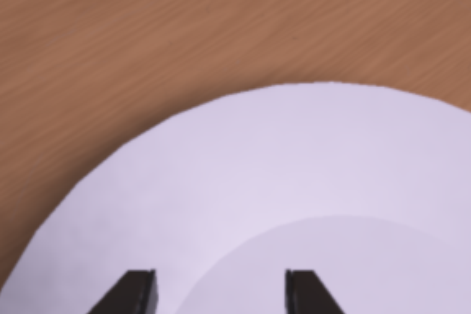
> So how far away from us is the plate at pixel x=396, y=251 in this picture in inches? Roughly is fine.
about 10 inches
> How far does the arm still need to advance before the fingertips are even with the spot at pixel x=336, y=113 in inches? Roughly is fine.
about 5 inches
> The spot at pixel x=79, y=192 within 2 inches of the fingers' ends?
no
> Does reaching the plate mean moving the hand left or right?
right
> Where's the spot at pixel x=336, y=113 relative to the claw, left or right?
right
